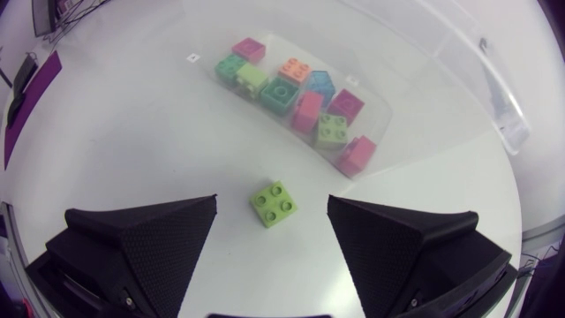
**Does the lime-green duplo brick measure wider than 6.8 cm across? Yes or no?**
No.

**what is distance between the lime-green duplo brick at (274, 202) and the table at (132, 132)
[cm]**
About 18.9 cm.

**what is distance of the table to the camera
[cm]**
About 20.2 cm.

